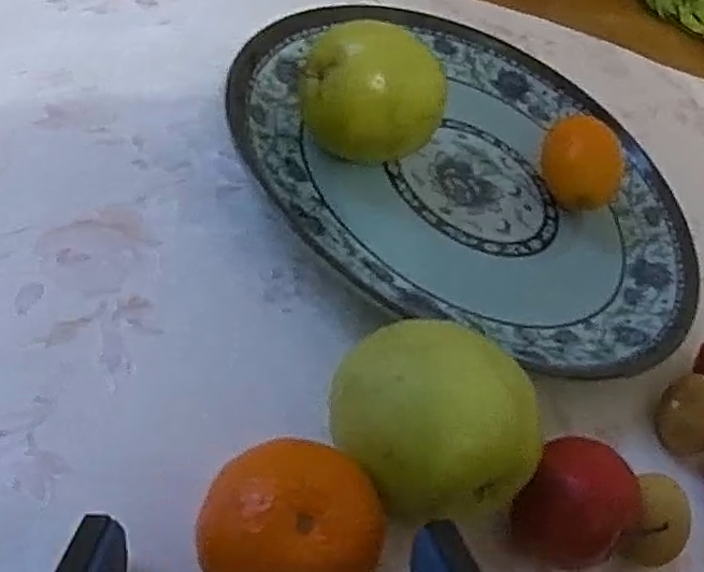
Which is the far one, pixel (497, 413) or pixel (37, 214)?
Pixel (37, 214) is farther.
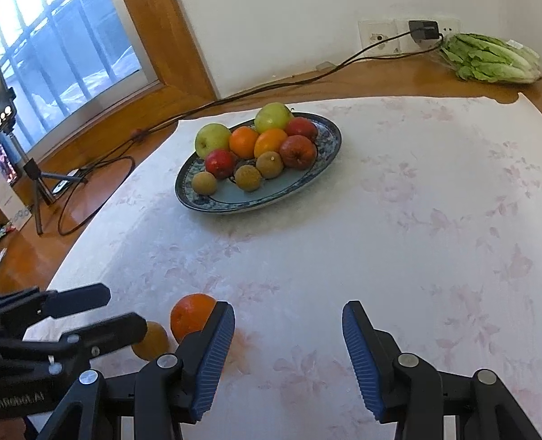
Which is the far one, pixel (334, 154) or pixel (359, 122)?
Pixel (359, 122) is farther.
